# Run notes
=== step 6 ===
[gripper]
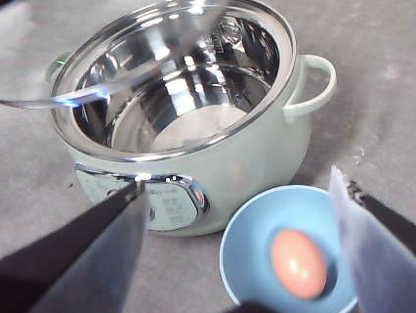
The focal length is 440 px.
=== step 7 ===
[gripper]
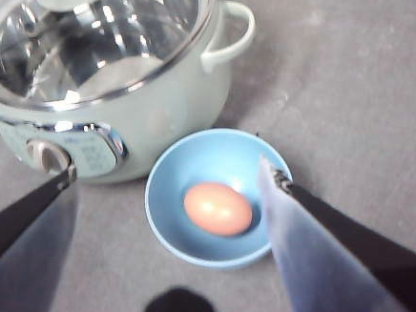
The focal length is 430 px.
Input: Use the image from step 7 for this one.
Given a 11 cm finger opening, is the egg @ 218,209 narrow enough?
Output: Yes.
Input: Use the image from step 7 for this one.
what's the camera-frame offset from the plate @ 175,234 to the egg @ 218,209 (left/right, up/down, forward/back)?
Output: 3.6 cm right, 2.0 cm up and 0.1 cm forward.
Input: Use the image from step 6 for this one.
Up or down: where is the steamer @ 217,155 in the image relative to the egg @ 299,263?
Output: Up.
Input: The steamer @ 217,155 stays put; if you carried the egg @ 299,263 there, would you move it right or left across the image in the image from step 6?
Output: Left.
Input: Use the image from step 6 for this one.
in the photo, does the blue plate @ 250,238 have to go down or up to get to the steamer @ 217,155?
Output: Up.
